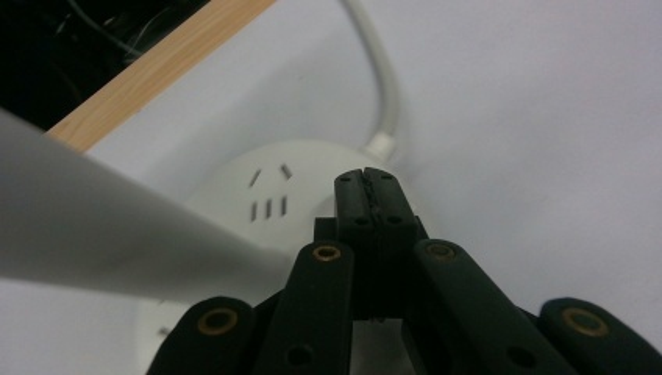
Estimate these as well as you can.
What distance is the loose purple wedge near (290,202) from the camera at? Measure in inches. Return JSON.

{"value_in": null}

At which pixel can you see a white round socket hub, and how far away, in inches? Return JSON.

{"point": [274, 188], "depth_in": 5}

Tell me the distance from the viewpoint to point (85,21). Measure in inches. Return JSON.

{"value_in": 53}

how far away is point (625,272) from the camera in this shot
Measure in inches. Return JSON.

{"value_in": 4}

